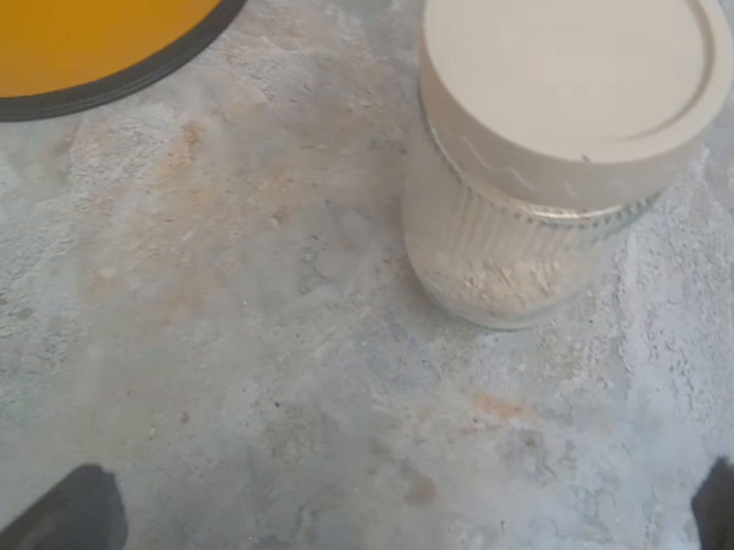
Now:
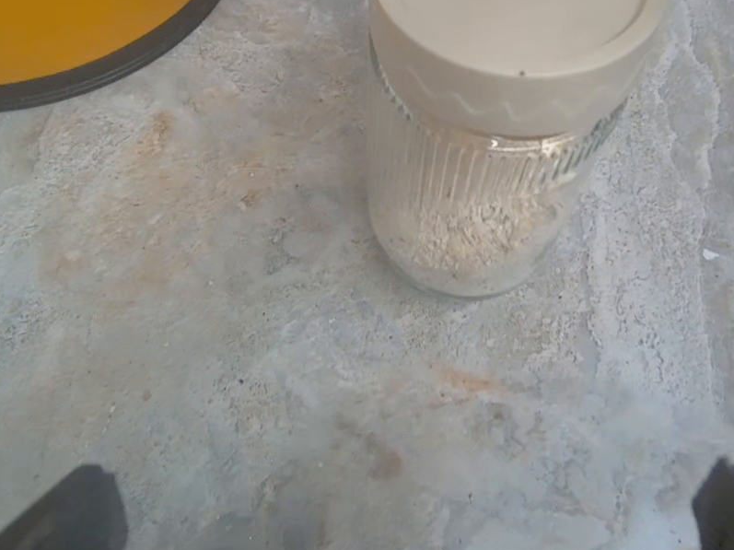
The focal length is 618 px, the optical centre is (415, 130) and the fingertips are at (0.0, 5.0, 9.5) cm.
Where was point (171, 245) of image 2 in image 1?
[205, 263]
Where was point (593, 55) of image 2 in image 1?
[657, 137]
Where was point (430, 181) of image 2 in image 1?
[472, 228]
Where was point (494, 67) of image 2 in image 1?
[555, 150]
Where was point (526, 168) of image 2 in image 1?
[577, 231]
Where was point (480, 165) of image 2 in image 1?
[528, 225]
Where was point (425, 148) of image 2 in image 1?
[472, 203]
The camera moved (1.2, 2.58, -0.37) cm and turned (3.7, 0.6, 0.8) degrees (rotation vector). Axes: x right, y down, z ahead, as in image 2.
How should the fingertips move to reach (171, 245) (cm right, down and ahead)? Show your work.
In image 1: (205, 263)
Lens distortion: small
With the camera's turn undone = (205, 263) rotated by (-3.7, -0.6, -0.8) degrees = (196, 309)
Shift in y = 309 − 245 = 64 px
Pixels from centre = 309 − 130 = 179 px
Depth = (focal length × move down − pixels from centre × move ahead) / shift = (618 × 2.58 − 179 × (-0.37)) / 64 = (1594.44 − (-66.23)) / 64 = 1660.67 / 64 = 25.9 cm
Right of the camera ≈ -10.2 cm
Down from the camera ≈ 4.5 cm
Offset = (right, down, depth) − fingertips = (-10.2, 4.5, 25.9) − (0.0, 5.0, 9.5) = (-10.2, -0.5, 16.4) cm
Between the fingers? no
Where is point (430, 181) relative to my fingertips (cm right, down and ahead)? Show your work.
In image 1: (472, 228)
Lens distortion: small
With the camera's turn undone = (472, 228) rotated by (-3.7, -0.6, -0.8) degrees = (468, 269)
Shift in y = 269 − 181 = 88 px
Pixels from centre = 269 − 130 = 139 px
Depth = (focal length × move down − pixels from centre × move ahead) / shift = (618 × 2.58 − 139 × (-0.37)) / 88 = (1594.44 − (-51.43)) / 88 = 1645.87 / 88 = 18.7 cm
Right of the camera = (x − centre x) × depth / focal length = (430 − 415) × 18.7 / 618 = 0.5 cm
Down from the camera = (y − centre y) × depth / focal length = (181 − 130) × 18.7 / 618 = 1.5 cm
Offset = (right, down, depth) − fingertips = (0.5, 1.5, 18.7) − (0.0, 5.0, 9.5) = (0.5, -3.5, 9.2) cm
Between the fingers? no
